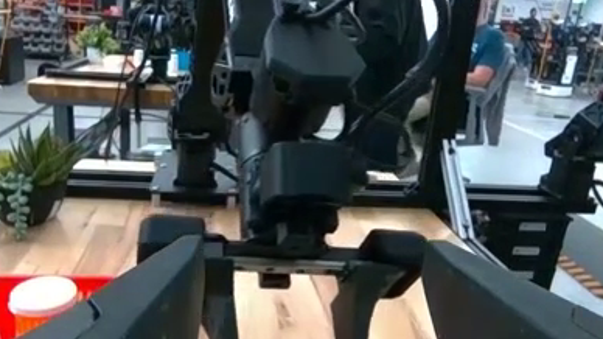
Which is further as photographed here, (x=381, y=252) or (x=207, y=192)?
(x=207, y=192)

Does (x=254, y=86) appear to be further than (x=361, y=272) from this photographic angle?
Yes

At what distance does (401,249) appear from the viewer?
0.328 meters

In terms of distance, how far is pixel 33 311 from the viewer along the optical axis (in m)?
0.336

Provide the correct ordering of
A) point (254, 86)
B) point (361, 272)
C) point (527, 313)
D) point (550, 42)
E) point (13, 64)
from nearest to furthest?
1. point (527, 313)
2. point (361, 272)
3. point (254, 86)
4. point (13, 64)
5. point (550, 42)

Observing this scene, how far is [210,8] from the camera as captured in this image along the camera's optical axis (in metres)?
0.594

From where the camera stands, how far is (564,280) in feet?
8.806

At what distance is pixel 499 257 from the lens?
841 mm

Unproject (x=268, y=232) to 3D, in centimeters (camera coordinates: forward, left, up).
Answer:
(32.0, 2.2, -4.0)

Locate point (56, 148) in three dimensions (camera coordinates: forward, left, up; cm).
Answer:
(61.2, 30.6, 2.6)

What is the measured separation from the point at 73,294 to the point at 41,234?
27.7 centimetres

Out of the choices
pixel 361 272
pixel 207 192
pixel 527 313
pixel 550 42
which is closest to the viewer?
pixel 527 313

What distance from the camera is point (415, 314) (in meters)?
0.500

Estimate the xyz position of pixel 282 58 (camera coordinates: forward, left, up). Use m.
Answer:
(0.308, 0.012, 0.067)

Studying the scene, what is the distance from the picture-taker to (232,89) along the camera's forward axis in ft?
1.250

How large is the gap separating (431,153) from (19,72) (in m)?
4.679

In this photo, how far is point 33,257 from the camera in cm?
53.3

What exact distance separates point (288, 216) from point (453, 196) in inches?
19.62

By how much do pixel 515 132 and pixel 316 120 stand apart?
416.0 cm

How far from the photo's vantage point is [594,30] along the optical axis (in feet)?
15.397

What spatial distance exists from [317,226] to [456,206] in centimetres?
47.9

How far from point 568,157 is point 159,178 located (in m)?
0.638
